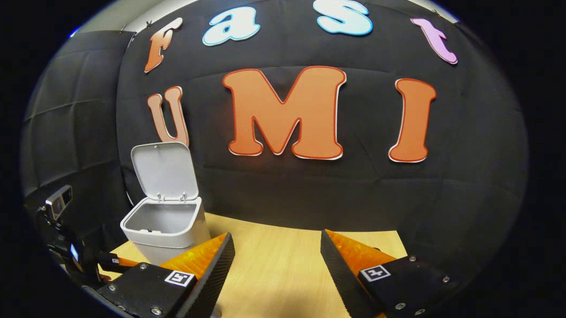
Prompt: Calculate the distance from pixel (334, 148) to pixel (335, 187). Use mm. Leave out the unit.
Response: 157

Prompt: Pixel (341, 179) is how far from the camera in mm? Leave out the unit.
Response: 560

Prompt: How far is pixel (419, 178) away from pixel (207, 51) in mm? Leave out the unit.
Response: 924

